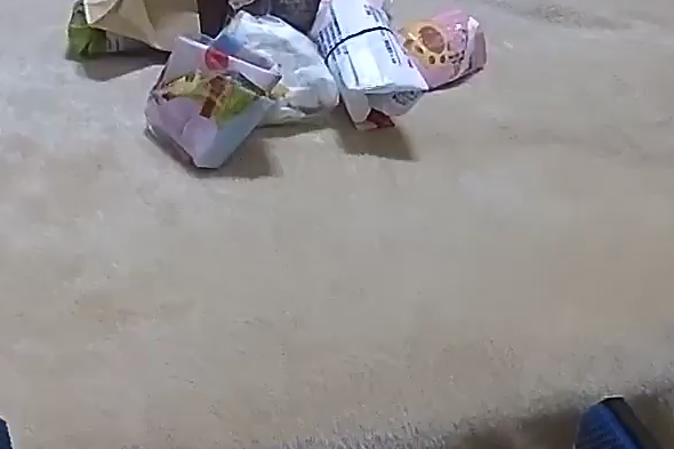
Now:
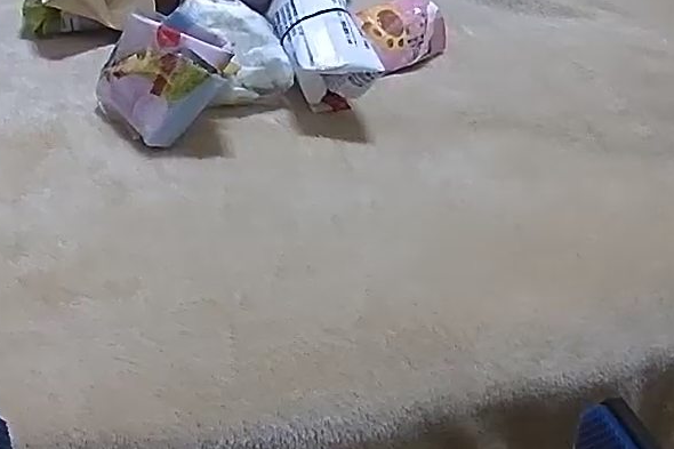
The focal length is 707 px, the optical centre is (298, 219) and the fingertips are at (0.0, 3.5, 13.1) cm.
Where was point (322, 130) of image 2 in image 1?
[368, 148]
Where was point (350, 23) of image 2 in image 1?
[393, 41]
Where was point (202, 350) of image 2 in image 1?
[256, 368]
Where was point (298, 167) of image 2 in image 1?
[345, 185]
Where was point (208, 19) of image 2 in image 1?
[254, 41]
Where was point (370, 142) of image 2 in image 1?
[415, 159]
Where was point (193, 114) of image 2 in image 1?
[242, 135]
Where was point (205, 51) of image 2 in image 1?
[252, 74]
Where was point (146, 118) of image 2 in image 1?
[196, 139]
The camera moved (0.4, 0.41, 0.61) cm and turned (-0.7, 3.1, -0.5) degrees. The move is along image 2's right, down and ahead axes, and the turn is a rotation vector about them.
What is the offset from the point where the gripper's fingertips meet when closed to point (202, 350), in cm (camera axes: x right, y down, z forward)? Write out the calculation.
In image 1: (256, 368)
Lens distortion: too large to triangulate
Estimated depth: about 21.5 cm
Right of the camera = (x - centre x) * depth / focal length = (202 - 298) * 21.5 / 707 = -2.9 cm
Down from the camera = (y - centre y) * depth / focal length = (350 - 219) * 21.5 / 707 = 4.0 cm
From the fingertips = (right, down, depth) - fingertips = (-2.9, 4.0, 21.5) - (0.0, 3.5, 13.1) = (-2.9, 0.5, 8.4) cm
Between the fingers? no
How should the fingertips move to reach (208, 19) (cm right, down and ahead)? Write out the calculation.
In image 1: (254, 41)
Lens distortion: too large to triangulate
Estimated depth: about 29.8 cm
Right of the camera: about -3.9 cm
Down from the camera: about -8.7 cm
From the fingertips = (right, down, depth) - fingertips = (-3.9, -8.7, 29.8) - (0.0, 3.5, 13.1) = (-3.9, -12.2, 16.7) cm
Between the fingers? no
